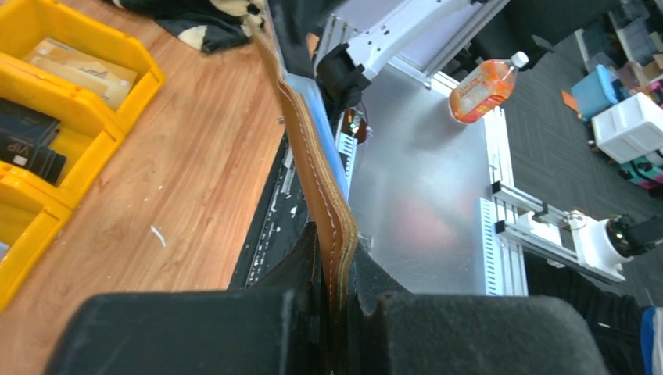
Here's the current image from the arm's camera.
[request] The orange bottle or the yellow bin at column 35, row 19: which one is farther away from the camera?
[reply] The orange bottle
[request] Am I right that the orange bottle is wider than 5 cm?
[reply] Yes
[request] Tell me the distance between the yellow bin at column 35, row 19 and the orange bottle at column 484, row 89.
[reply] 82.3 cm
